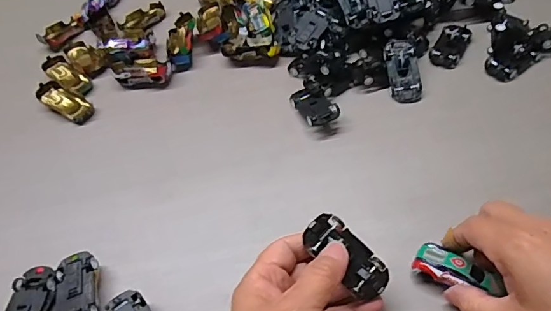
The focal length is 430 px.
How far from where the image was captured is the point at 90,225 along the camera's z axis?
0.387 metres

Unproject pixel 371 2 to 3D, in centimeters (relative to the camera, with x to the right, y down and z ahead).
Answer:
(9.9, -15.7, 44.6)

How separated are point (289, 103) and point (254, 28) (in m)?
0.114

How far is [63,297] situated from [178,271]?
84 mm

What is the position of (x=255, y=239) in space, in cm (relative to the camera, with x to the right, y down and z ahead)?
(-1.7, 7.2, 36.7)

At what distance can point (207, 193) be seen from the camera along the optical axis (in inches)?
15.80

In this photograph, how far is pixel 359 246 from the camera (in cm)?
29.5

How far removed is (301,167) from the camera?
0.401m

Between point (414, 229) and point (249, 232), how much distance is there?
13.8cm

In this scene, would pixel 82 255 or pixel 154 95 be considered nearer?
pixel 82 255

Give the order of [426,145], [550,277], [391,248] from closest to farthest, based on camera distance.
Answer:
[550,277]
[391,248]
[426,145]

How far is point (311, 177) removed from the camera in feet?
1.291

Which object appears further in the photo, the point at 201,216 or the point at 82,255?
the point at 201,216

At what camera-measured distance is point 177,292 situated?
0.337m

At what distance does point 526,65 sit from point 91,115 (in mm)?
452

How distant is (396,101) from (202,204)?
0.692ft

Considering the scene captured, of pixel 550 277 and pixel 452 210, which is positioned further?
pixel 452 210

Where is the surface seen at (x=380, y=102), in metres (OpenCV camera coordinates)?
(0.104, -0.052, 0.424)

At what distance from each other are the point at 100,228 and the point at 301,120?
0.681ft

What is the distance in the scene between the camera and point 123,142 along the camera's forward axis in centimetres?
44.9

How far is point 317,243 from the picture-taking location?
29.2 cm

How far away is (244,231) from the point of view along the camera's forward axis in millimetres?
373

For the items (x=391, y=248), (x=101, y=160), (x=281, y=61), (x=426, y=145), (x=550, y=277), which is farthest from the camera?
(x=281, y=61)
